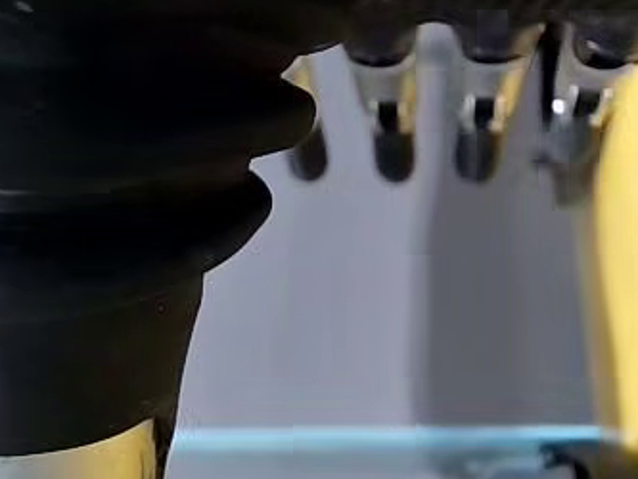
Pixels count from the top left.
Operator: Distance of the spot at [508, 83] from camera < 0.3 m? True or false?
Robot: True.
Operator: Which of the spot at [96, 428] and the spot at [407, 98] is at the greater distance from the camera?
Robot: spot at [407, 98]
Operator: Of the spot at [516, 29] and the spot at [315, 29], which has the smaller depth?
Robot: spot at [315, 29]
